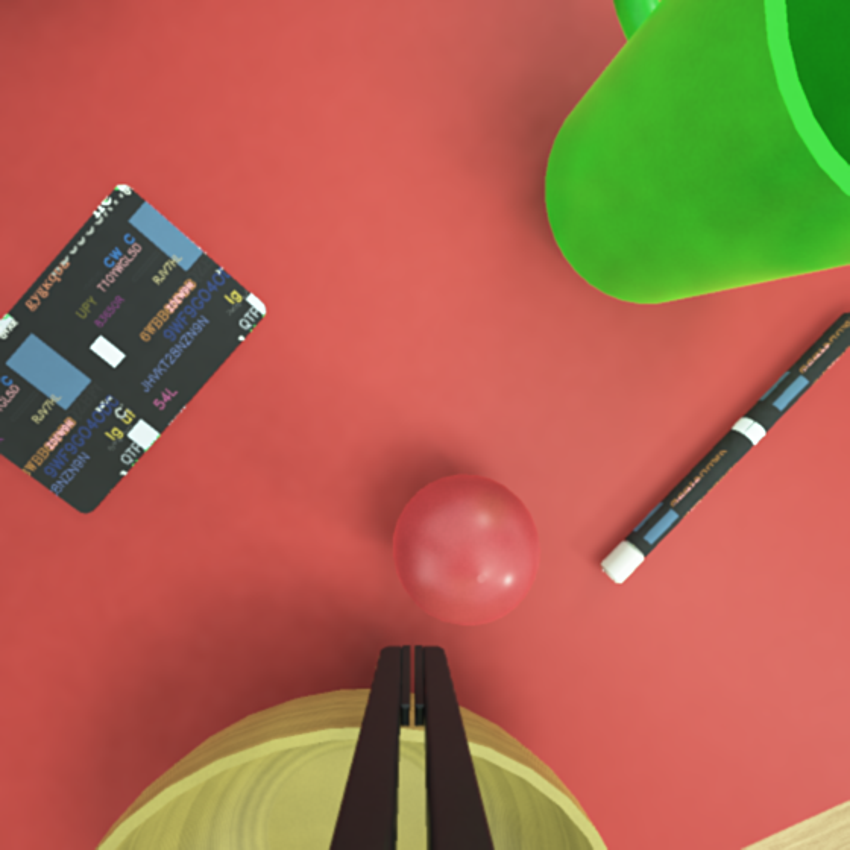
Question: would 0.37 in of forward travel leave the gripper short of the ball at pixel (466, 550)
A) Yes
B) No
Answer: A) Yes

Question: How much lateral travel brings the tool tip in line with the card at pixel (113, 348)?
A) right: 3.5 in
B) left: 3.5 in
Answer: B) left: 3.5 in

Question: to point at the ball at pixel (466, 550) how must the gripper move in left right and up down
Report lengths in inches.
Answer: right: 0.5 in / up: 0.5 in

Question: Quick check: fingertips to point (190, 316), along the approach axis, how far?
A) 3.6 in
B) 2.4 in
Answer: B) 2.4 in

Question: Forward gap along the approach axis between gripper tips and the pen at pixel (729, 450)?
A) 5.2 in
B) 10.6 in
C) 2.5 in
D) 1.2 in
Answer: C) 2.5 in

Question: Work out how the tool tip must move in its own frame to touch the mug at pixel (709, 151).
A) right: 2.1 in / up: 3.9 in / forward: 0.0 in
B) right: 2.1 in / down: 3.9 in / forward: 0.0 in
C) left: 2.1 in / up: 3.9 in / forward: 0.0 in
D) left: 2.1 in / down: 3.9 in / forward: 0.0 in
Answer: A) right: 2.1 in / up: 3.9 in / forward: 0.0 in

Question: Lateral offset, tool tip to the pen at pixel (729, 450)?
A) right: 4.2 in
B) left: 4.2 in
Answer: A) right: 4.2 in

